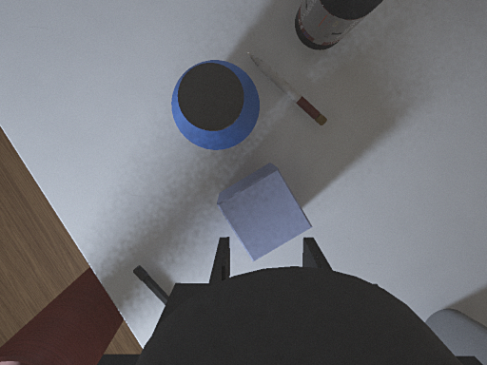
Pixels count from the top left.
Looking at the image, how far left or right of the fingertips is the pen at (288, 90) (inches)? right 1.0in
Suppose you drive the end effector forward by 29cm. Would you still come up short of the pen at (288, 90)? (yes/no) no
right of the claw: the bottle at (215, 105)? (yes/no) no
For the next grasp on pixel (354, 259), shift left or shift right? right
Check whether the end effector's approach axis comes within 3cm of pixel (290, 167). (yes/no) no
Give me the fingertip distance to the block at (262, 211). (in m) 0.069m
